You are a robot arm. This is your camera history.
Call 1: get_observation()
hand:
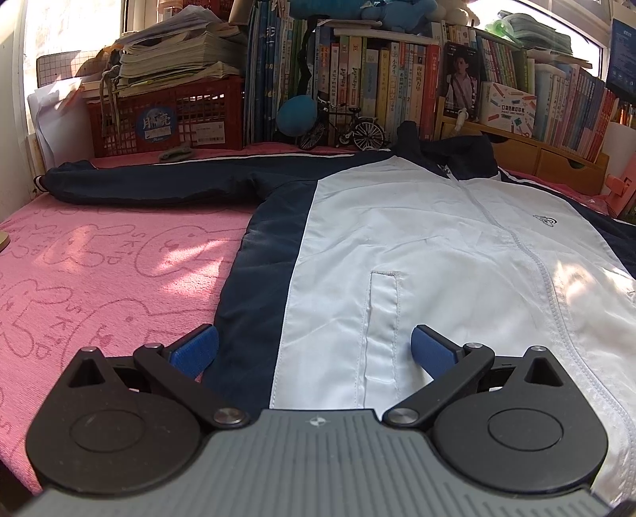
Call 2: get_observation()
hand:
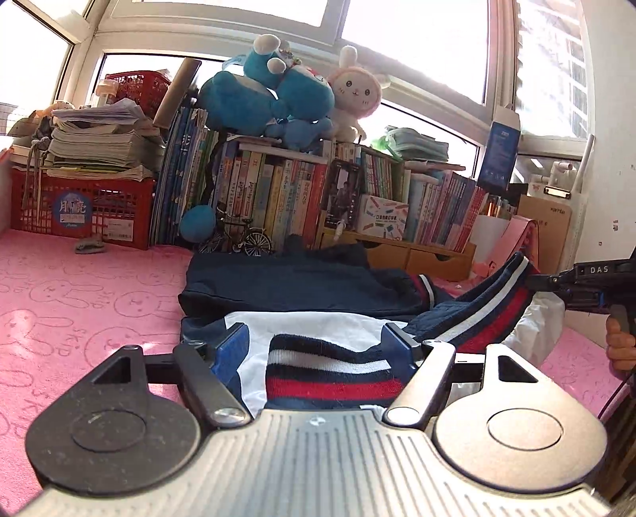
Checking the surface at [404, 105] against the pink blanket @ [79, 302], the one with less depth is the pink blanket @ [79, 302].
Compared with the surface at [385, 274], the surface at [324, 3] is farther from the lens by 8.7 centimetres.
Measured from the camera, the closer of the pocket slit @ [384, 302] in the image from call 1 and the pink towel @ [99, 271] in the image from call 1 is the pocket slit.
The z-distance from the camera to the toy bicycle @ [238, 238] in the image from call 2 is 60.7 centimetres.
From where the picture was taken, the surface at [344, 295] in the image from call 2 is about 44.6 centimetres away.
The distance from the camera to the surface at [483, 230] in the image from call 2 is 78.1 centimetres.
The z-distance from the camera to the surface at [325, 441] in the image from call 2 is 5.1 centimetres.
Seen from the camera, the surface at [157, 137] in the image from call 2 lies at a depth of 50.0 centimetres.
